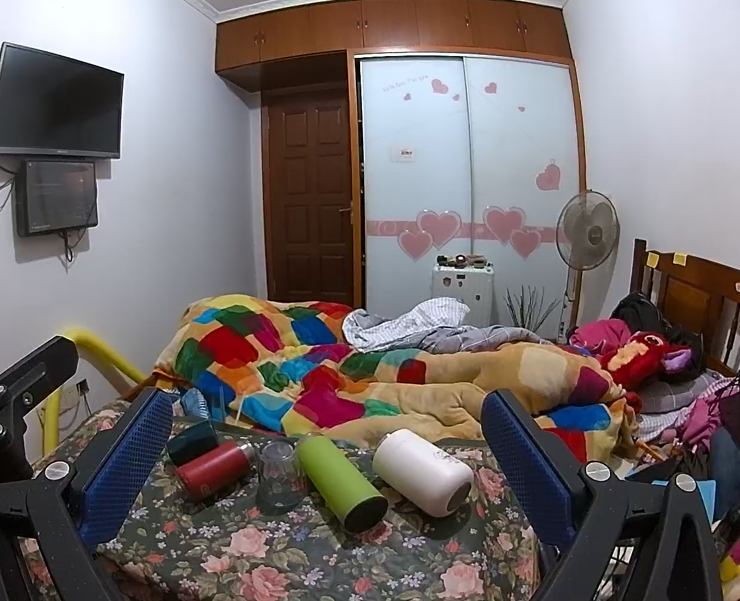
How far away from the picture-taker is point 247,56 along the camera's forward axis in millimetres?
2173

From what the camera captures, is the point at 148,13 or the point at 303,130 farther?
the point at 303,130

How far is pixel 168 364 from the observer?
3.413 feet

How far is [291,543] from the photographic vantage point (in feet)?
1.328

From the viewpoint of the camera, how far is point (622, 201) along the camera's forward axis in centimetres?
166.1

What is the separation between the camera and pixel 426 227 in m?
2.369

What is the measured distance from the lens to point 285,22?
2072 mm

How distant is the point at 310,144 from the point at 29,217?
7.826 feet

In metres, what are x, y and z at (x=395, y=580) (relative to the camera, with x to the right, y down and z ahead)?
(0.043, 0.337, 0.351)

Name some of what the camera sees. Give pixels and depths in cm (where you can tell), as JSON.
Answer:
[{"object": "clear glass cup", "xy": [279, 477]}, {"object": "lime green bottle", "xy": [340, 480], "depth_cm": 45.7}]

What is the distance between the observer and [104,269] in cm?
141.4

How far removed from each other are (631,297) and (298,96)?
2.902m

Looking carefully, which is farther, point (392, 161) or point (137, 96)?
point (392, 161)

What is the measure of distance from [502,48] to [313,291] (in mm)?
2496

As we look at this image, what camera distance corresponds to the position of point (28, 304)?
3.186 ft

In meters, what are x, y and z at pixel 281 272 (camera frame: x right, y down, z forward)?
(-0.786, -0.248, 3.229)

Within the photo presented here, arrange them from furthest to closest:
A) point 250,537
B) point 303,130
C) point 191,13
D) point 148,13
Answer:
point 303,130 → point 191,13 → point 148,13 → point 250,537

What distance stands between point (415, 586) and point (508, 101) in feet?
8.328
